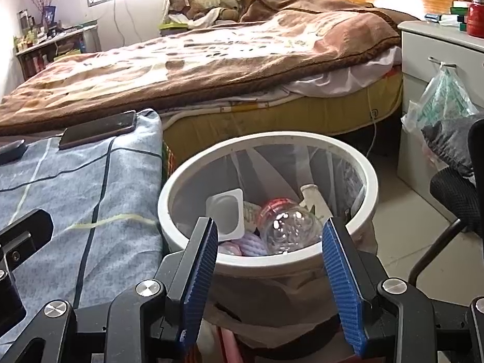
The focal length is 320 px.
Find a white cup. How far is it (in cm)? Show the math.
Pixel: (225, 214)
Endpoints: (223, 192), (228, 241)
Span in pixels = sqrt((228 - 223)^2 + (241 - 192)^2) = 49 px
Physical span: about 6.2 cm
Distance from the camera = focal length * physical span / span in pixels = 320 * 6.2 / 49 = 40.5 cm
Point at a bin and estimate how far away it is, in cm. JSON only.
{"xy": [357, 178], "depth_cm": 36.5}
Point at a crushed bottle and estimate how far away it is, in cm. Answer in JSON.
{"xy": [290, 227], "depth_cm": 31.0}
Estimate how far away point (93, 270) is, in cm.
25.0
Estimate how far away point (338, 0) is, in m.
1.593
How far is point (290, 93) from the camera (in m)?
0.944
